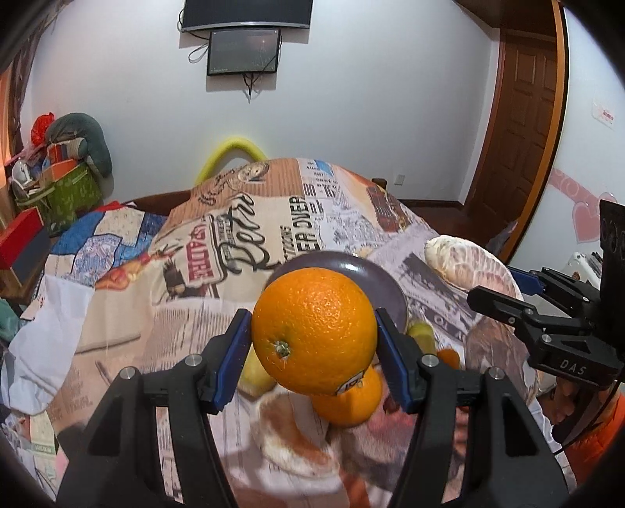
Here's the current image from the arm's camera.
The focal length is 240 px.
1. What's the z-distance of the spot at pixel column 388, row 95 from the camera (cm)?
About 134.8 cm.
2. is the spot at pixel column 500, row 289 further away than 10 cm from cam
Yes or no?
Yes.
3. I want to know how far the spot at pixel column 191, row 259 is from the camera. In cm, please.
Roughly 35.3 cm.
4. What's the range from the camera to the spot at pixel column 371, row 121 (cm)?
Maybe 145.3 cm.
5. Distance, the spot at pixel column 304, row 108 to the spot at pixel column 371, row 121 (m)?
It's about 0.478 m.
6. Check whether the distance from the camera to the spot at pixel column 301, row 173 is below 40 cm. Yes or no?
No.
